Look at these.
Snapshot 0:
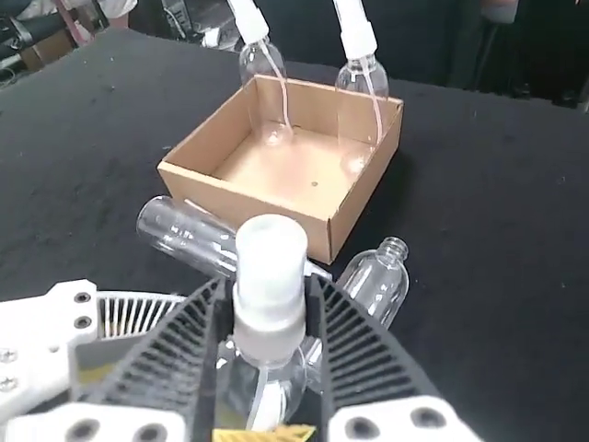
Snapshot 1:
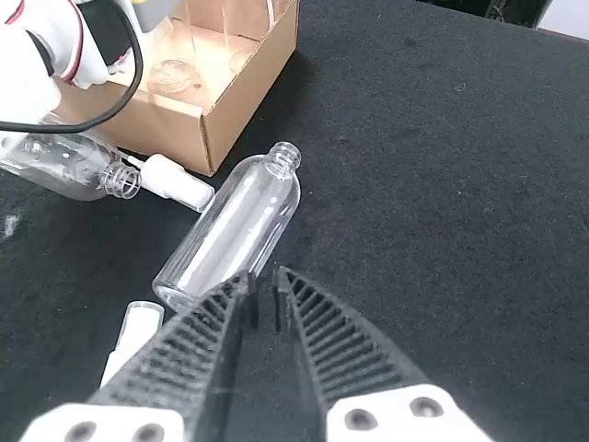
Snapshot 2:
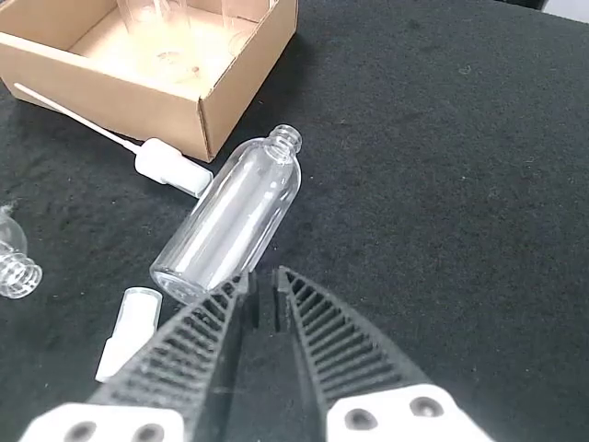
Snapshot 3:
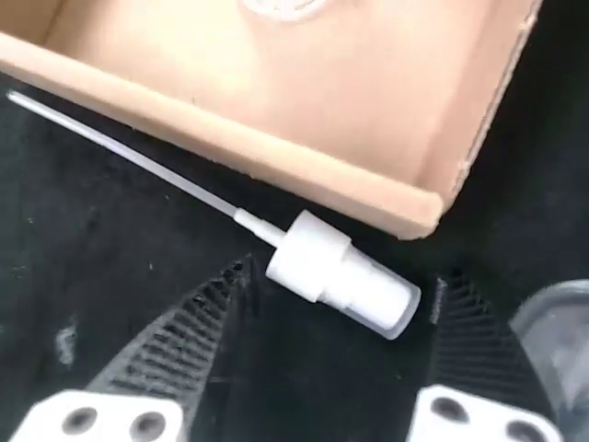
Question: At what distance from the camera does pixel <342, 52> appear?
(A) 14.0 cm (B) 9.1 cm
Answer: A

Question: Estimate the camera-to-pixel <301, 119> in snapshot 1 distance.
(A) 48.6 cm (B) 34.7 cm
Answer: B

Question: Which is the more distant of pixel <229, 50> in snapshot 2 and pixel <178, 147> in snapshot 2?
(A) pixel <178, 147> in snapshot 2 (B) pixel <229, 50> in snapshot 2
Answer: B

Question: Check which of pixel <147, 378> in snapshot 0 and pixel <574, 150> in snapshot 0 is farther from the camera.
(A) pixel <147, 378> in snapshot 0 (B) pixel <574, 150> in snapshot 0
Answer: B

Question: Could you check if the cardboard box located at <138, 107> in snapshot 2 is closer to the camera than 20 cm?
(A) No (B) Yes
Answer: A

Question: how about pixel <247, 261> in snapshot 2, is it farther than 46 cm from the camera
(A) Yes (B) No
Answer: B

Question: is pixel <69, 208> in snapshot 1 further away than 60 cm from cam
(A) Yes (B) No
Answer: B

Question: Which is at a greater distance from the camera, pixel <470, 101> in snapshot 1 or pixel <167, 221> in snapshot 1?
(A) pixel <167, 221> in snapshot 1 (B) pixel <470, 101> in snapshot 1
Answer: B

